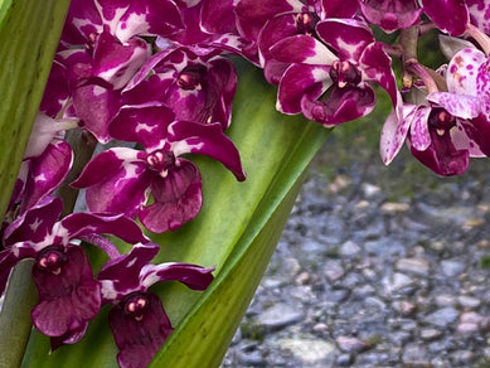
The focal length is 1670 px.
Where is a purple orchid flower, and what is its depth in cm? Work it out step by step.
Pixel: (155, 166)
Opposite edges: (86, 193), (229, 139)
Size in the image = sqrt((229 - 86)**2 + (193 - 139)**2) = 153 px
True size ~ 2.8 cm
Depth = focal length * true size / size in the image = 1670 * 2.8 / 153 = 30.6 cm
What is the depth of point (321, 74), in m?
0.302
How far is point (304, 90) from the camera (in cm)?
30.2
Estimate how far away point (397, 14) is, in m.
0.297
